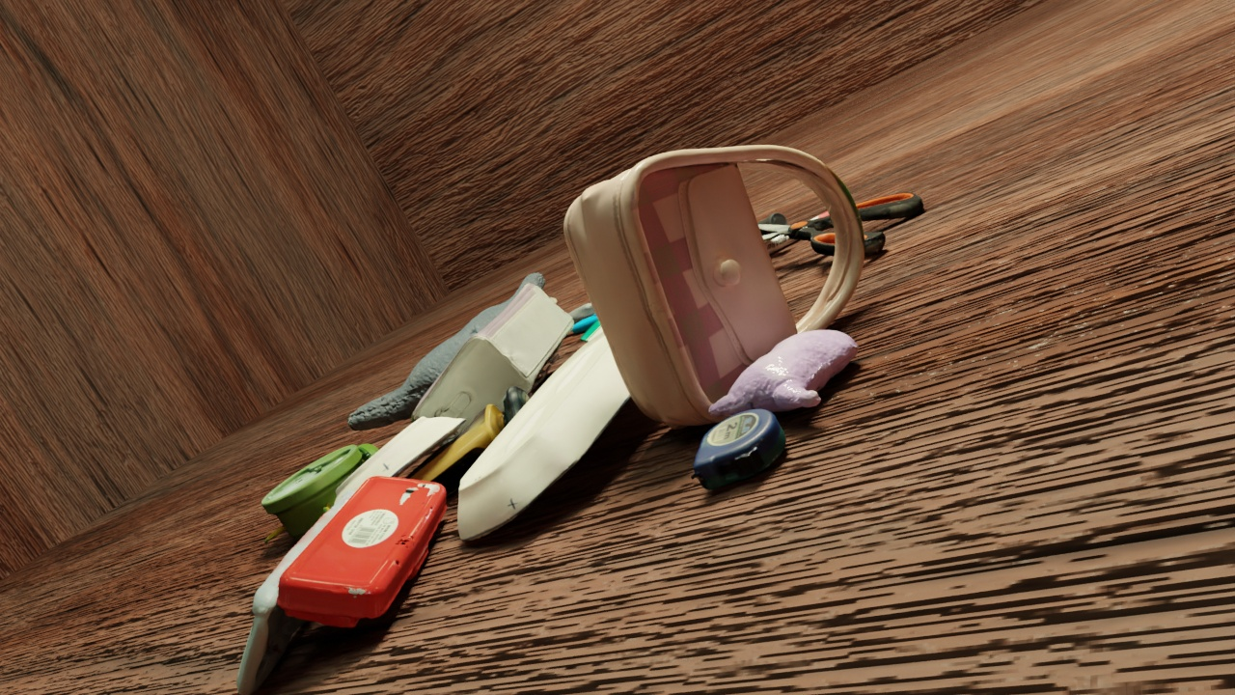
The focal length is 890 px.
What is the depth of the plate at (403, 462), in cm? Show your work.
Edges: (334, 508), (448, 416)
Actual span ≈ 14.3 cm
Span in the image = √((448 - 334)² + (508 - 416)²) = 146 px
Depth = focal length · actual span / span in the image = 890 · 14.3 / 146 = 87.2 cm
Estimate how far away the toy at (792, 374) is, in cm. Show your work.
Edges: (719, 418), (835, 330)
Actual span ≈ 9.9 cm
Span in the image = √((835 - 719)² + (418 - 330)²) = 146 px
Depth = focal length · actual span / span in the image = 890 · 9.9 / 146 = 60.3 cm
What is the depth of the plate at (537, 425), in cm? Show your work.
Edges: (615, 359), (459, 537)
Actual span ≈ 19.5 cm
Span in the image = √((615 - 459)² + (537 - 359)²) = 237 px
Depth = focal length · actual span / span in the image = 890 · 19.5 / 237 = 73.2 cm
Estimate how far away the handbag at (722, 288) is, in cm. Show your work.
Edges: (597, 315), (856, 207)
Actual span ≈ 21.3 cm
Span in the image = √((856 - 597)² + (315 - 207)²) = 281 px
Depth = focal length · actual span / span in the image = 890 · 21.3 / 281 = 67.5 cm
